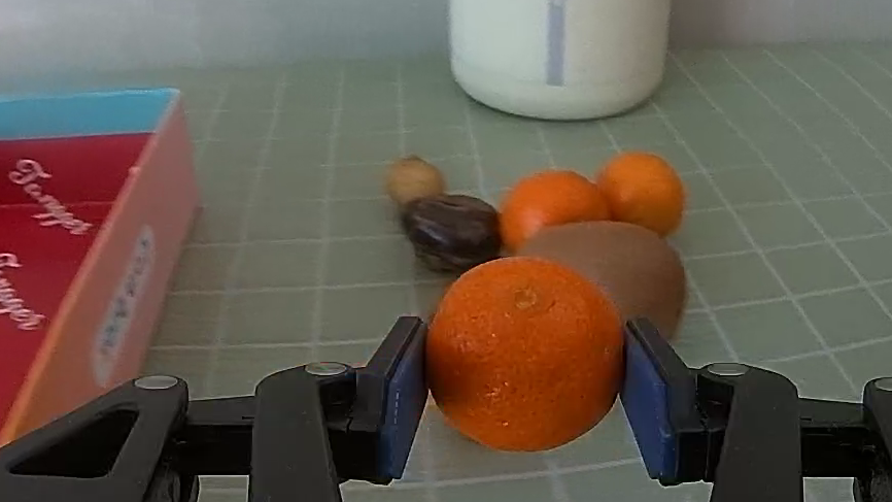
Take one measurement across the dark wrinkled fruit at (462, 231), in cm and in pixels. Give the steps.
Actual span ≈ 3.5 cm
Edge pixels: (409, 239), (498, 226)
Apparent span = √((498 - 409)² + (239 - 226)²) = 90 px
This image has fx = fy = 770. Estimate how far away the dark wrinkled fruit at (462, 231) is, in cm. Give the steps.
Depth = focal length · actual span / apparent span = 770 · 3.5 / 90 = 29.9 cm
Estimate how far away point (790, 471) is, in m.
0.075
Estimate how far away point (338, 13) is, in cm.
51.0
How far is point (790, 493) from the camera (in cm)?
7.1
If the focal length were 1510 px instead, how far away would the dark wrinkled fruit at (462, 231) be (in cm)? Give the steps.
Depth = focal length · actual span / apparent span = 1510 · 3.5 / 90 = 58.7 cm
